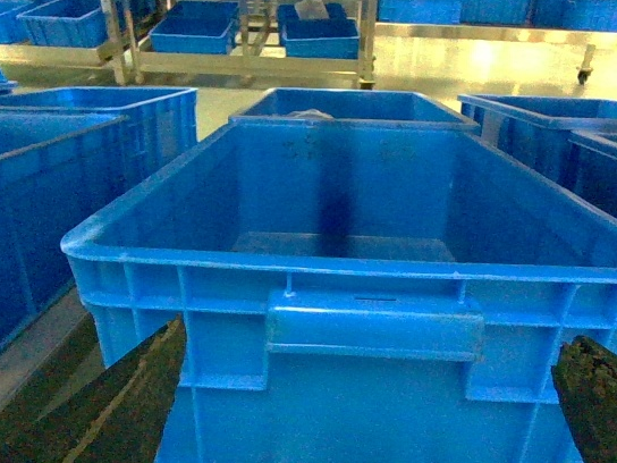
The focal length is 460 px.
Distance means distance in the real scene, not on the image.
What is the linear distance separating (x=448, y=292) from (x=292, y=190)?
43.4cm

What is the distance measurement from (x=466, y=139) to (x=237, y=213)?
31.8 centimetres

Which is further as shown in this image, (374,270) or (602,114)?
(602,114)

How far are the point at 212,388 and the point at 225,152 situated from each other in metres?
0.346

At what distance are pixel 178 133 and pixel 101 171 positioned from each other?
38.1 centimetres

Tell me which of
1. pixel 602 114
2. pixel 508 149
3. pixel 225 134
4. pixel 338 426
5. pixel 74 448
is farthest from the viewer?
pixel 602 114

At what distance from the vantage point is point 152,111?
804mm

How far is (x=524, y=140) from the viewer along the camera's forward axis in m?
0.720

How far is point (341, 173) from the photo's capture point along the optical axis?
2.041 feet

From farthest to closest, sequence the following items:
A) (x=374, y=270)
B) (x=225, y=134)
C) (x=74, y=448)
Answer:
(x=225, y=134)
(x=374, y=270)
(x=74, y=448)

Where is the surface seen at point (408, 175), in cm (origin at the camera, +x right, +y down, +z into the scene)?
(13.6, -7.6, 62.0)

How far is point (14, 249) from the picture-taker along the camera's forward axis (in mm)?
417

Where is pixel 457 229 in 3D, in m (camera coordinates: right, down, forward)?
(0.191, -0.002, 0.582)

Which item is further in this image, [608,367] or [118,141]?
[118,141]

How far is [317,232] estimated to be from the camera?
25.62 inches

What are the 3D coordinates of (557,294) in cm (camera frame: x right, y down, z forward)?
(12.1, 3.1, 21.9)

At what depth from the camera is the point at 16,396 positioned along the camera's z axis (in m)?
0.334

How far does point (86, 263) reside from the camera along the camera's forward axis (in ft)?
0.743

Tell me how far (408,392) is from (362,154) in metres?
0.413

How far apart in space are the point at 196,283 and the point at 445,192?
475mm

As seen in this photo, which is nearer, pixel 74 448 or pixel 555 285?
pixel 74 448

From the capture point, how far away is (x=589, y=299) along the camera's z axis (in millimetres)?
220

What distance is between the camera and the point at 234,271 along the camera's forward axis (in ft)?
0.718
